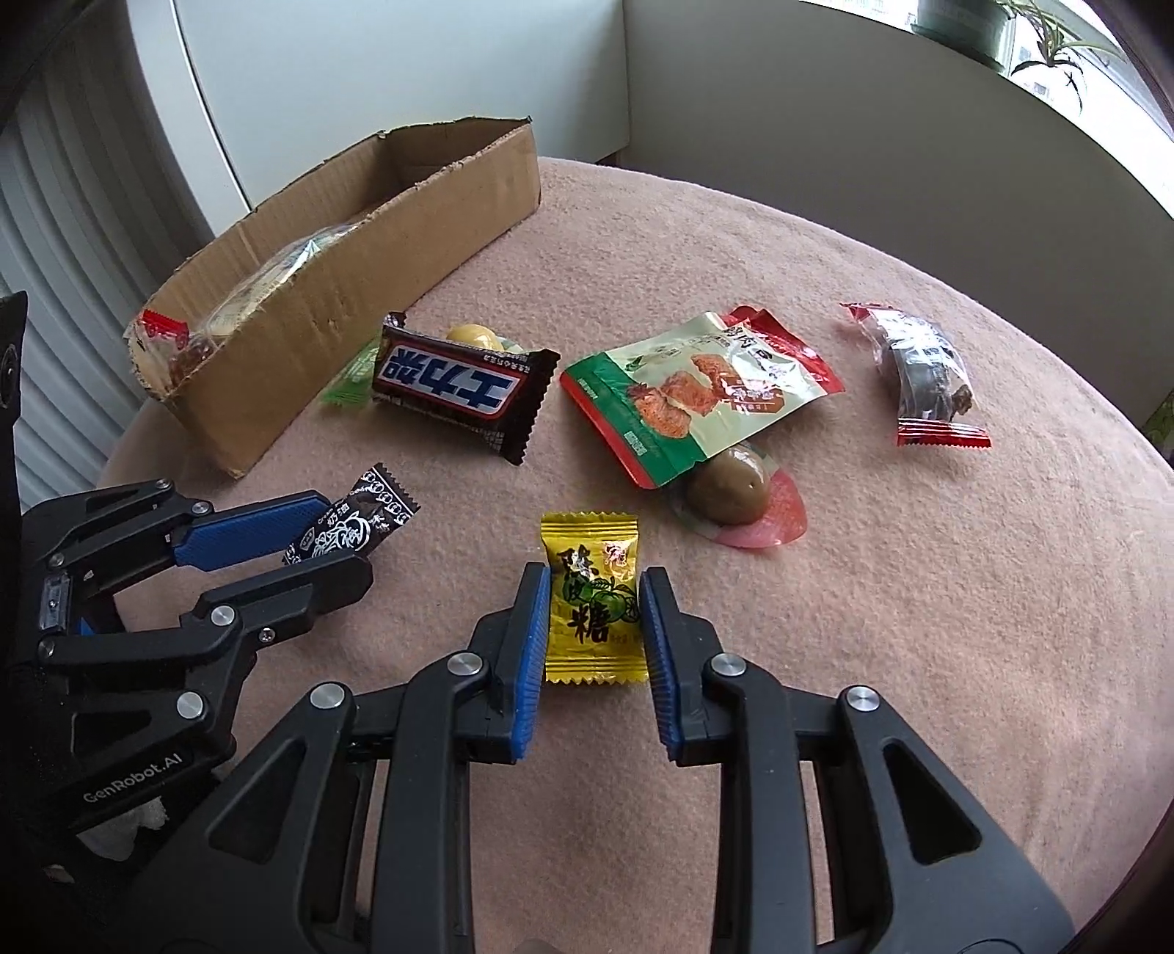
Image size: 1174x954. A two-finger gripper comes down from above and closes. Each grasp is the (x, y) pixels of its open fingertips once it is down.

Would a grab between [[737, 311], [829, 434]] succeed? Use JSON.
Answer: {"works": true}

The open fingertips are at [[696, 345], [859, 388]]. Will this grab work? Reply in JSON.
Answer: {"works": false, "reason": "finger_hits_object"}

